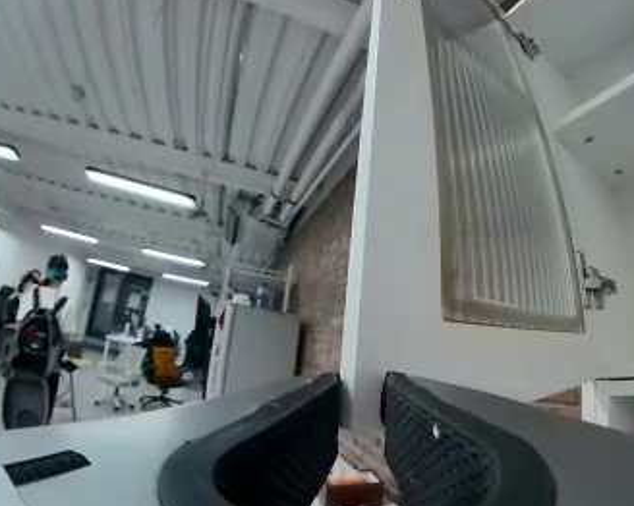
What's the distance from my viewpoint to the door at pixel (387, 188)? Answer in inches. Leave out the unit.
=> 5.2
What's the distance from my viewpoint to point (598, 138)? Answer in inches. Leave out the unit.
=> 10.6
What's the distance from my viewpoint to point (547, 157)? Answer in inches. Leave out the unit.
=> 9.3
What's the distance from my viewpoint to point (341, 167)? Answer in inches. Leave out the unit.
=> 84.0
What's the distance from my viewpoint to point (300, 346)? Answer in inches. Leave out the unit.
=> 88.9
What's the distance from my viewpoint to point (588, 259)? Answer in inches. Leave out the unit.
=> 9.0
